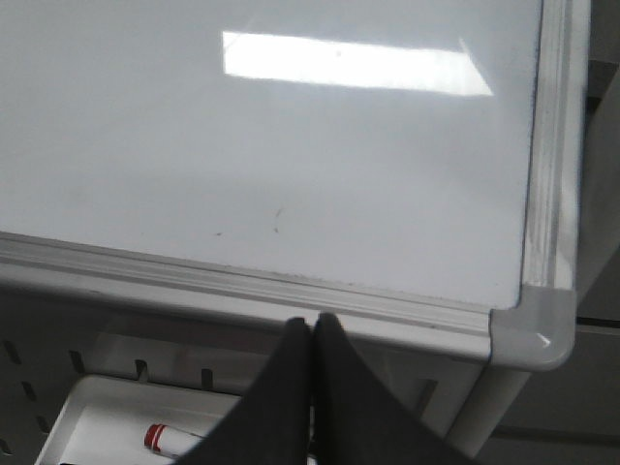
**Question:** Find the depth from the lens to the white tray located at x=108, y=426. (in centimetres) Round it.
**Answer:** roughly 29 cm

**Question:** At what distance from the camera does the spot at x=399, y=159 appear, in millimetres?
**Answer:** roughly 196 mm

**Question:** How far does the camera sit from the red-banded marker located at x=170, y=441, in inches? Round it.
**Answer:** roughly 11 in

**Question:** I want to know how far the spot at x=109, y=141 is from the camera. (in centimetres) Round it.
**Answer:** roughly 19 cm

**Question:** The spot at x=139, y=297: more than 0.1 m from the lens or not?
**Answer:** yes

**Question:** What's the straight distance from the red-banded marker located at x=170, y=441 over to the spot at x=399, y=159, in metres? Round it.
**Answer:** roughly 0.22 m

